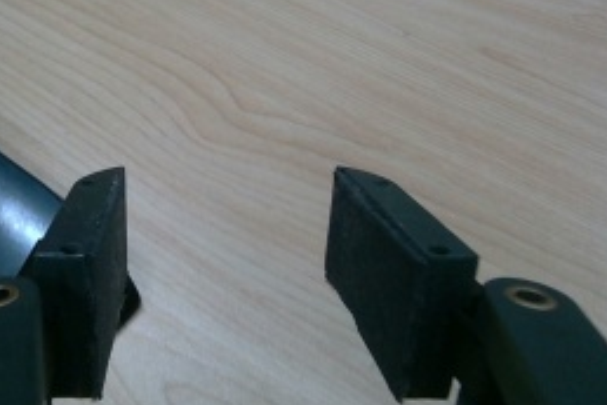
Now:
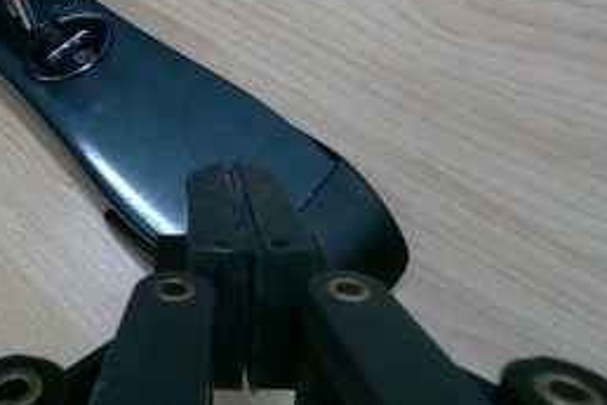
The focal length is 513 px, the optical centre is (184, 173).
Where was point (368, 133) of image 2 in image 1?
[136, 213]
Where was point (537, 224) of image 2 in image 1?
[230, 275]
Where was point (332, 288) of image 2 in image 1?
on the gripper
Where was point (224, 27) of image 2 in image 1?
[53, 133]
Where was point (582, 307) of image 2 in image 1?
[243, 328]
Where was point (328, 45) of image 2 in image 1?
[123, 148]
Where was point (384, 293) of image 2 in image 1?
on the gripper
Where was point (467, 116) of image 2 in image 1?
[203, 201]
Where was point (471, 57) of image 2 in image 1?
[216, 159]
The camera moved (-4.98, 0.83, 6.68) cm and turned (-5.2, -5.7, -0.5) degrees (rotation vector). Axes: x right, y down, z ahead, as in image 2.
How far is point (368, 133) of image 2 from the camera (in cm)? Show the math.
Same point in image 1: (136, 213)
Lens distortion: small
Without the rotation = (136, 213) rotated by (5.2, 5.7, 0.5) degrees = (187, 166)
Parallax in x = 187 - 368 = -181 px
Pixels from centre = 187 - 184 = 3 px
Depth = (focal length × move right - pixels from centre × move ahead) / parallax = (513 × (-4.98) - 3 × 6.68) / (-181) = (-2554.74 - 20.04) / (-181) = -2574.78 / (-181) = 14.2 cm
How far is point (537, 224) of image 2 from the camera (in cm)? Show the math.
Same point in image 1: (230, 275)
Lens distortion: small
Without the rotation = (230, 275) rotated by (5.2, 5.7, 0.5) degrees = (280, 229)
Parallax in x = 280 - 537 = -257 px
Pixels from centre = 280 - 184 = 96 px
Depth = (focal length × move right - pixels from centre × move ahead) / parallax = (513 × (-4.98) - 96 × 6.68) / (-257) = (-2554.74 - 641.28) / (-257) = -3196.02 / (-257) = 12.4 cm
